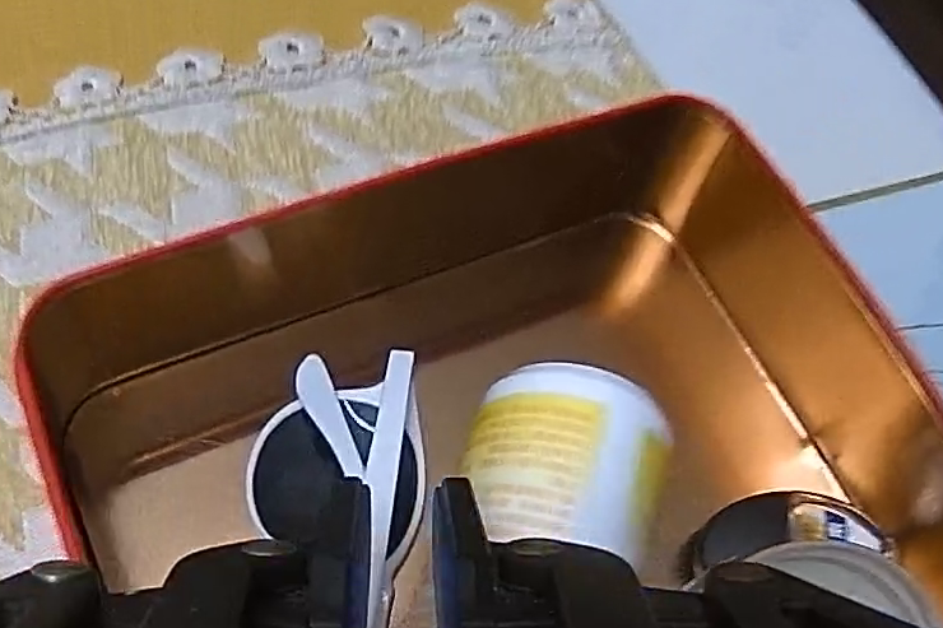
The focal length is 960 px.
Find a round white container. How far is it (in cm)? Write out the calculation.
Location: (568, 450)
Opposite edges: (468, 439), (665, 475)
Size in pixels = sqrt((665 - 468)^2 + (475 - 439)^2) = 200 px
True size ≈ 4.3 cm
Depth = focal length * true size / size in pixels = 960 * 4.3 / 200 = 20.6 cm
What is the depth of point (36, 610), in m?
0.085
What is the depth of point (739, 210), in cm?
24.3
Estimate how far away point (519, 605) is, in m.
0.097
